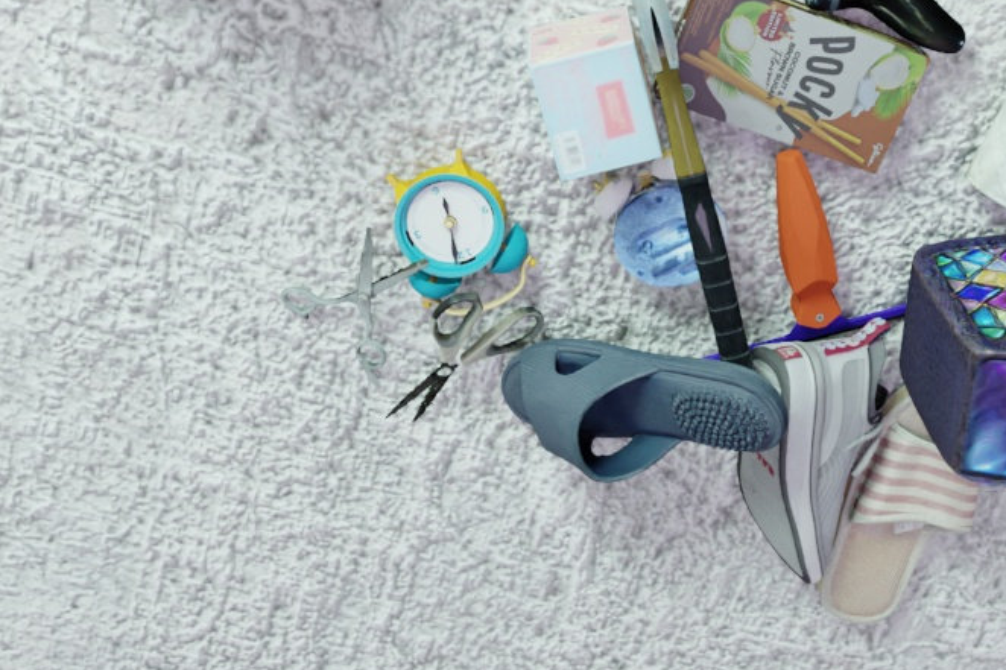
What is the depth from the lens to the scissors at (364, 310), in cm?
109.9
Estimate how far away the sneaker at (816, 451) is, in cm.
118.4
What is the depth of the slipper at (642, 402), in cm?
107.8
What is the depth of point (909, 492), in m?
1.208
